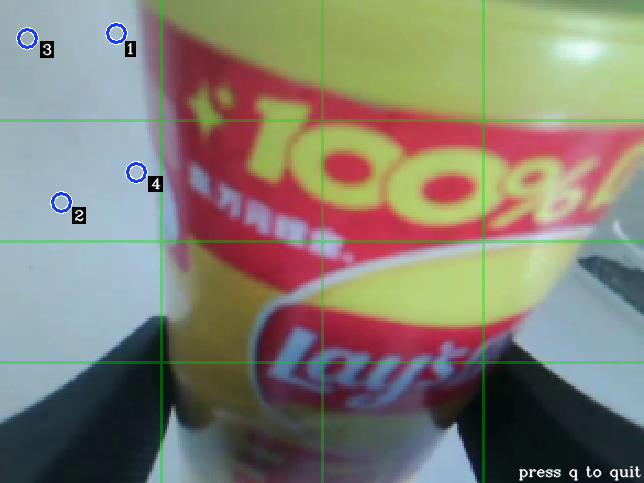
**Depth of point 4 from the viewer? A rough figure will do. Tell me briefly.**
Depth: 34cm.

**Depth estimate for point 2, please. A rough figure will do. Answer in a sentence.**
It's roughly 34cm from the lens.

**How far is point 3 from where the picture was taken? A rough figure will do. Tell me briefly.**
Around 37cm.

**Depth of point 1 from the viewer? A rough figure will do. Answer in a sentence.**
I'd say 36cm.

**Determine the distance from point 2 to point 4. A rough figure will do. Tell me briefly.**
5cm

